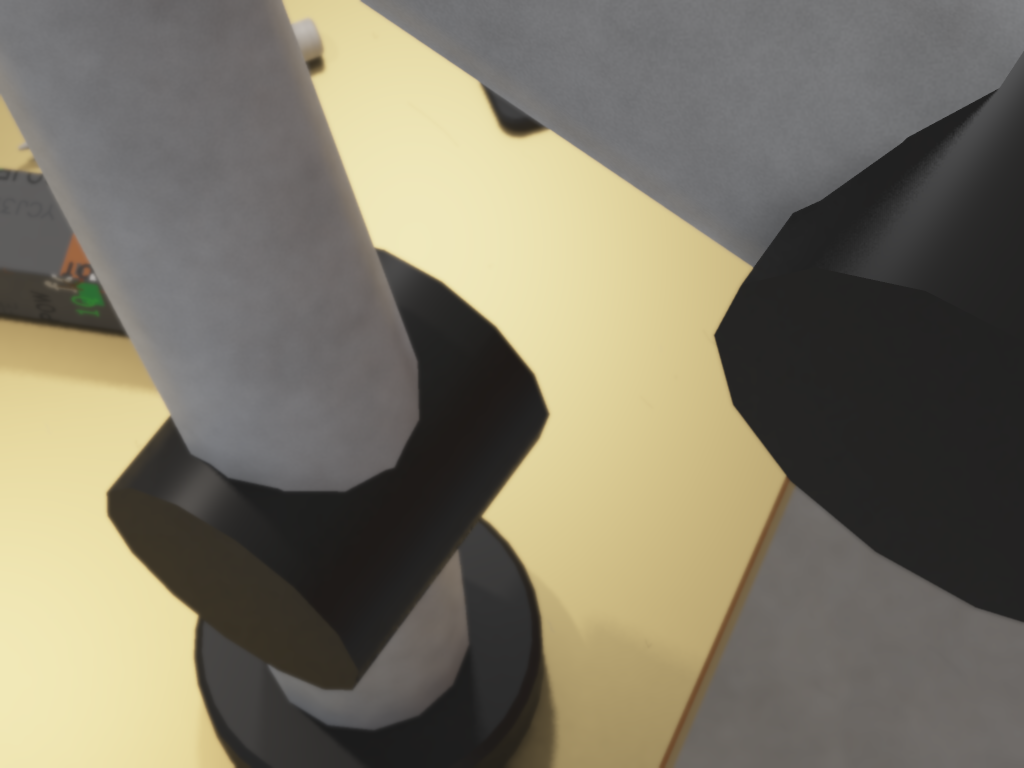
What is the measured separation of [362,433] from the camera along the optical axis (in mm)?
772

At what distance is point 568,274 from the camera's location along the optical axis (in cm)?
108.5

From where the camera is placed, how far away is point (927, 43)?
451 millimetres

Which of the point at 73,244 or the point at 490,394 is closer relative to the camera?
the point at 490,394

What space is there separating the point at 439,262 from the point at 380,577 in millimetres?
320

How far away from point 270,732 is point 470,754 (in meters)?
0.08

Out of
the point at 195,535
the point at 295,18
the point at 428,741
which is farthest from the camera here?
the point at 295,18

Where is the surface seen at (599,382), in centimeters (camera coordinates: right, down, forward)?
(3.8, -0.1, 105.7)

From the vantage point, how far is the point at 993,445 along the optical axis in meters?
0.45

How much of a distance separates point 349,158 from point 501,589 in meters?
0.25

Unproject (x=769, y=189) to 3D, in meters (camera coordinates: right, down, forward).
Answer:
(0.049, -0.037, 0.465)

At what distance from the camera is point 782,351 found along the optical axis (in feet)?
1.54

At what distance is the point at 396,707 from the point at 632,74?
508 millimetres

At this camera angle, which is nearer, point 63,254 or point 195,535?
point 195,535

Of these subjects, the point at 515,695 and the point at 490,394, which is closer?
the point at 490,394

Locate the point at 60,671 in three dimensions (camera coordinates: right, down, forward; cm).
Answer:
(-18.4, 11.7, 100.0)

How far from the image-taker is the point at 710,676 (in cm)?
101.0

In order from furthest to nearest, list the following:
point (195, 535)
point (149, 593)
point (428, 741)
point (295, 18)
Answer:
point (295, 18) > point (149, 593) > point (428, 741) > point (195, 535)

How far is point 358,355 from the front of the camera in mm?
749

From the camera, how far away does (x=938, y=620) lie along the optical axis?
1.83 m

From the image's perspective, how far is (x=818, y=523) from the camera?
1.87m

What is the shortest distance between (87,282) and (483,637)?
0.778 ft

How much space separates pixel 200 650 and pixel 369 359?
0.819 ft
